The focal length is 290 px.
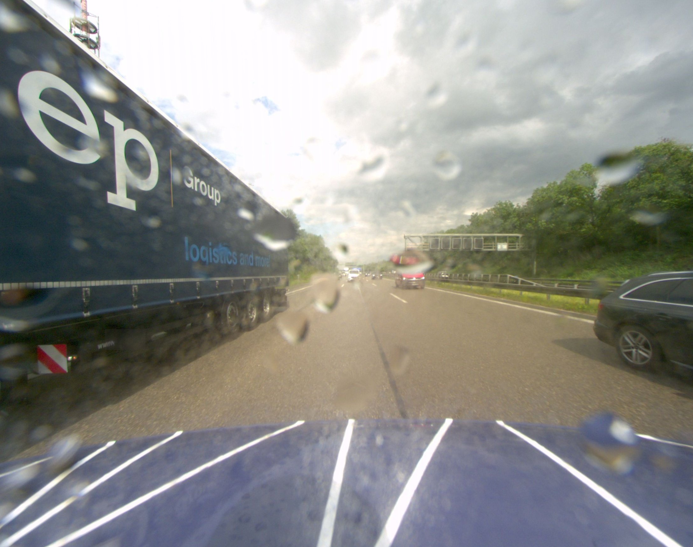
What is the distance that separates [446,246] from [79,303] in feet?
166

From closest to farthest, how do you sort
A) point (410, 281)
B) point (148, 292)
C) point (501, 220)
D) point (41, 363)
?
point (41, 363), point (148, 292), point (410, 281), point (501, 220)

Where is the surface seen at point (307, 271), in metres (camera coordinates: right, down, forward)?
(-10.78, -0.58, 79.02)

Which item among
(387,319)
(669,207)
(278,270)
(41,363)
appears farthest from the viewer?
(669,207)

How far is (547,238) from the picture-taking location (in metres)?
48.8

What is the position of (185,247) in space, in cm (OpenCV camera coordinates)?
(-269, -43, 485)

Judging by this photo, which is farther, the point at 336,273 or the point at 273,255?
the point at 336,273

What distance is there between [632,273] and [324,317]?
41.0 m

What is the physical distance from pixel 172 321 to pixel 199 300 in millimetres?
699

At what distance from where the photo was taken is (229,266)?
651cm

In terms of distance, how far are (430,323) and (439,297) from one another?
336 inches

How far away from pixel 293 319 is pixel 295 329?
199 centimetres

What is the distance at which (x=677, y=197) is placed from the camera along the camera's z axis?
35.5 m

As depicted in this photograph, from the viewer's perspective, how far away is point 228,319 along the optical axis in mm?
6627

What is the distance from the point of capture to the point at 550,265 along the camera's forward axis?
1994 inches

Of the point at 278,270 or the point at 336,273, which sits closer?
the point at 278,270

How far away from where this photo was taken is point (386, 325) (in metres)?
8.81

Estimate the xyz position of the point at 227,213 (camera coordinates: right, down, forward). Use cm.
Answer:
(-267, -135, 654)

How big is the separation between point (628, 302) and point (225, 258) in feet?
23.7

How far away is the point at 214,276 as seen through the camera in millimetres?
5784

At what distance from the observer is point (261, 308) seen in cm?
868

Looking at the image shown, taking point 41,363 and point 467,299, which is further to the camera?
point 467,299

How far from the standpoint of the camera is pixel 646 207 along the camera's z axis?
1309 inches
